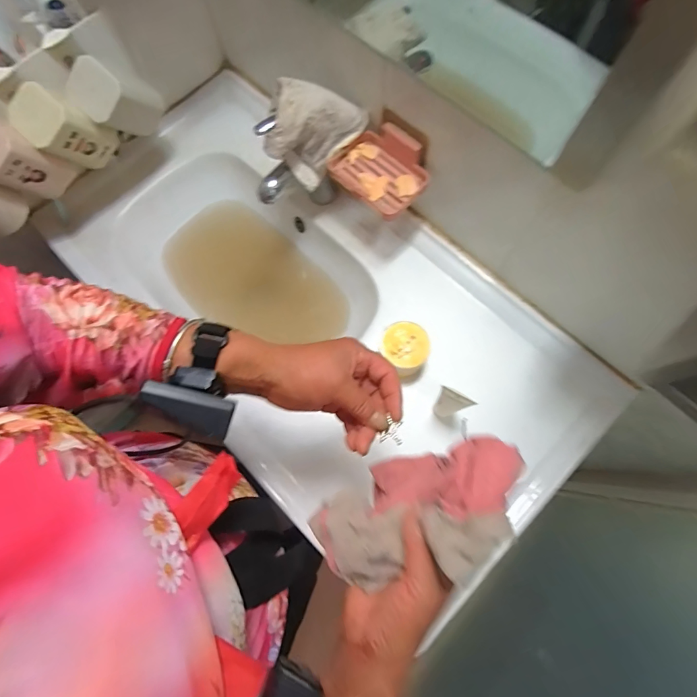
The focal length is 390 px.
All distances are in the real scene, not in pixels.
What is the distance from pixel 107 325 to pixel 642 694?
800mm

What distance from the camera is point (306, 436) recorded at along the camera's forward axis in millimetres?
565

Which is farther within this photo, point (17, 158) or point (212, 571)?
point (17, 158)

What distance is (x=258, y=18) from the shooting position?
622 mm

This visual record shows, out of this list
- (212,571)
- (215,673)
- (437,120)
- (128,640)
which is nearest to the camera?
(128,640)

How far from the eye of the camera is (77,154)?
53.7cm

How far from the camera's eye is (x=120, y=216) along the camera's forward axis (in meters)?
0.677

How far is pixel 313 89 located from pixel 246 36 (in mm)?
282

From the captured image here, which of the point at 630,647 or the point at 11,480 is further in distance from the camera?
the point at 630,647

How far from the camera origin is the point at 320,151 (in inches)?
21.27

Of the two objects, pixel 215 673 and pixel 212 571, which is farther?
pixel 212 571

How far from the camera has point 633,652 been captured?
0.583 meters

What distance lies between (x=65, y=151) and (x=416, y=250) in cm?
51.6

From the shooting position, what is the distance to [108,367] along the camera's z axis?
302mm

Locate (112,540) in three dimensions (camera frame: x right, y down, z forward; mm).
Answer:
(-122, 100, 200)

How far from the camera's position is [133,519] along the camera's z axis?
0.721 ft

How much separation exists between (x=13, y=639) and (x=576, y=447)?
0.578m

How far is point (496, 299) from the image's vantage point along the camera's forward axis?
595mm

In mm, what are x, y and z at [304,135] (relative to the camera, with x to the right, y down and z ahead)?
(-58, -278, 506)

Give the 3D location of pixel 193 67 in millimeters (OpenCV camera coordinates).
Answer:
(-274, -495, 682)

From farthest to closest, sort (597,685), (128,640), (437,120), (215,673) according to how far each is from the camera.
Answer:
(597,685)
(437,120)
(215,673)
(128,640)

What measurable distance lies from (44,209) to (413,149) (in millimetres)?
623

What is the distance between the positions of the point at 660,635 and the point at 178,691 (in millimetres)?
734
